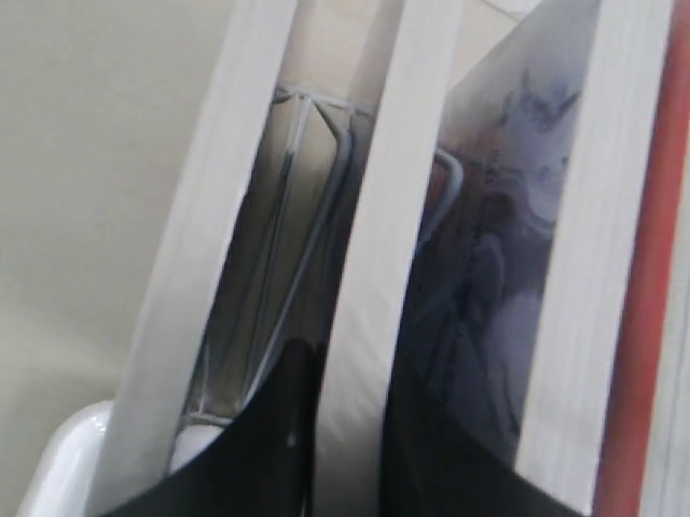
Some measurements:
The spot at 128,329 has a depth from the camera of 28 cm.
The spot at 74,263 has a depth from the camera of 28 cm.
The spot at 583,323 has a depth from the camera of 10 cm.
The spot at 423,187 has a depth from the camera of 9 cm.
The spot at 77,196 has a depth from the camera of 29 cm.
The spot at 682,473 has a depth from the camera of 10 cm.
